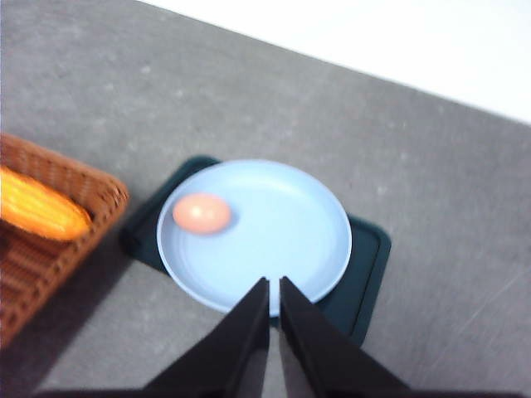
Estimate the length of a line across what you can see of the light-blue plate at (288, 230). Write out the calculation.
Physical size ≈ 19.9 cm
Opposite edges: (156, 228), (351, 244)
Apparent size = √((351 - 156)² + (244 - 228)²) = 196 px
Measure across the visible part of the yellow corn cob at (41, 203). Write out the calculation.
Physical size ≈ 4.6 cm
Opposite edges: (28, 232), (49, 187)
Apparent size = √((49 - 28)² + (232 - 187)²) = 50 px
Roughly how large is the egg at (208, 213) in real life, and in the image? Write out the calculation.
Physical size ≈ 5.9 cm
Opposite edges: (172, 213), (230, 213)
Apparent size = 230 - 172 = 58 px
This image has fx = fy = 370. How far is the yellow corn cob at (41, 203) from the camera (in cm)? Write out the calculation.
Depth = focal length × physical size / apparent size = 370 × 4.6 / 50 = 34.0 cm
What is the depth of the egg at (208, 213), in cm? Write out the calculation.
Depth = focal length × physical size / apparent size = 370 × 5.9 / 58 = 37.6 cm
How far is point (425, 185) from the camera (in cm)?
51.1
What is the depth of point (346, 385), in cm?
6.6
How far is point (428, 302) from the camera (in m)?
0.396
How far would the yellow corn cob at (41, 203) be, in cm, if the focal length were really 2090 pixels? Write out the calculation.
Depth = focal length × physical size / apparent size = 2090 × 4.6 / 50 = 192.3 cm
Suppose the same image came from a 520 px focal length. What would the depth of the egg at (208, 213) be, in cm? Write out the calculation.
Depth = focal length × physical size / apparent size = 520 × 5.9 / 58 = 52.9 cm
